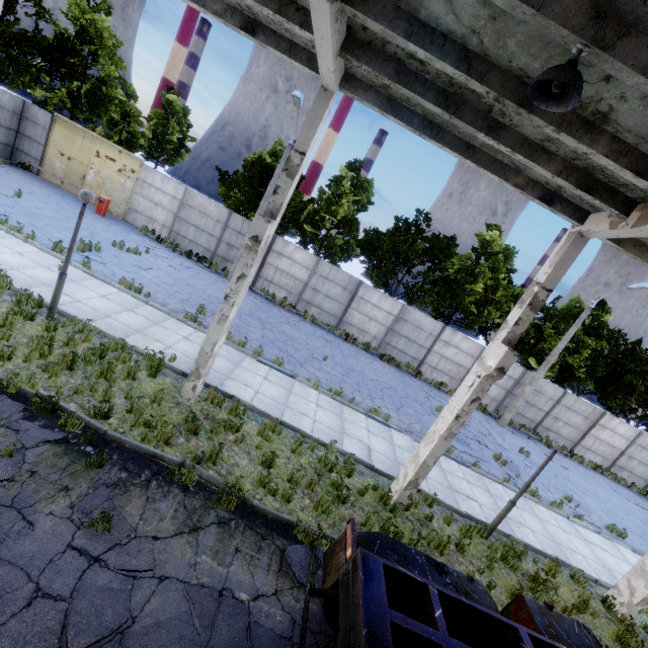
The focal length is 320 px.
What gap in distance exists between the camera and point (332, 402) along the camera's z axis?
39.0 ft

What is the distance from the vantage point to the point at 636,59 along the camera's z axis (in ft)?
10.7

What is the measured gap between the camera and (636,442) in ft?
71.5

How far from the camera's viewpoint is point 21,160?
20.0 metres

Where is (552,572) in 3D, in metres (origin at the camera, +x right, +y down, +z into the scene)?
(6.23, 6.78, 8.84)

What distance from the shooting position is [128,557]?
4496 millimetres

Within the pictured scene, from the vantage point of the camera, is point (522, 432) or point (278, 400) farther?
point (522, 432)

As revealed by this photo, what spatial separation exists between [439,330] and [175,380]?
1675 cm

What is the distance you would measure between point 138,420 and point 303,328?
1231 centimetres

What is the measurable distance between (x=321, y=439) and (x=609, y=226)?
26.2ft

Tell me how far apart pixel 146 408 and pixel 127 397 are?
0.47 meters

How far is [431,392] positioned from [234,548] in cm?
1627

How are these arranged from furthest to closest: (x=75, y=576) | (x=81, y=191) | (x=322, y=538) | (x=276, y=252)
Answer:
(x=276, y=252) > (x=81, y=191) > (x=322, y=538) > (x=75, y=576)

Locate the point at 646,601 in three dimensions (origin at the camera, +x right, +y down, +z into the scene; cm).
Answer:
(844, 727, 848)

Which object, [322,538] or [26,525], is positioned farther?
[322,538]

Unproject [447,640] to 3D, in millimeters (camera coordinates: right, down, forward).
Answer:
(1467, 3773, 3863)

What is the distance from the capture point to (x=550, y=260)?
7102mm

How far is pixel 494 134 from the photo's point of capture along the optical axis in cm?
546

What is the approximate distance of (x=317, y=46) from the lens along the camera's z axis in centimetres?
510

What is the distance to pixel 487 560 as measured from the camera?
818cm

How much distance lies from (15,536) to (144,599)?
1.83 meters

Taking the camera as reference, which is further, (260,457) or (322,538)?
(260,457)

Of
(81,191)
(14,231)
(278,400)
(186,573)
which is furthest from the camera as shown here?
(14,231)
